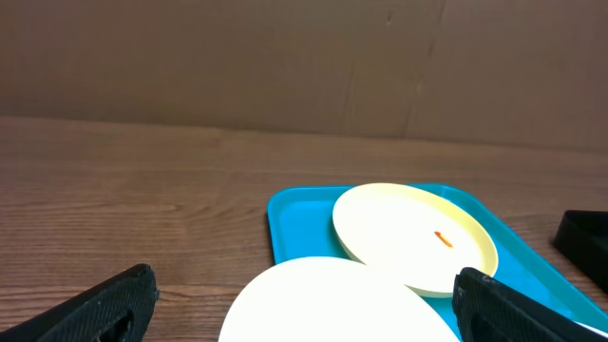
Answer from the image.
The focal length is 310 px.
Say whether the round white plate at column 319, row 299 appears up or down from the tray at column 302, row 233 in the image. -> Down
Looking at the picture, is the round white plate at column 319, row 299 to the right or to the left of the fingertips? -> Right
